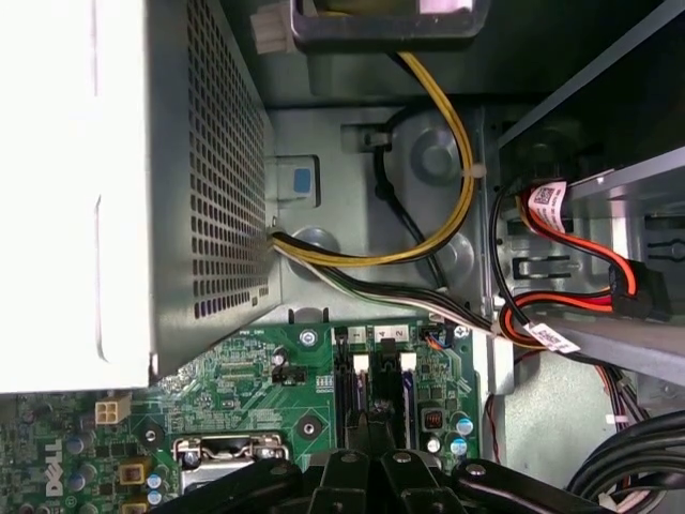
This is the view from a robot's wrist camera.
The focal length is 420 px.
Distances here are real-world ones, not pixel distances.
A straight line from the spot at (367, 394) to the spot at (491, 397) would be 66 millimeters long.
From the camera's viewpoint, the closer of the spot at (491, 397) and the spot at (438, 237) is the spot at (438, 237).
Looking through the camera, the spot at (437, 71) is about 173 millimeters away.
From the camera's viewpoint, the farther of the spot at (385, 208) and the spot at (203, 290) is the spot at (385, 208).
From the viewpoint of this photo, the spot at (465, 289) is 215 millimeters away.
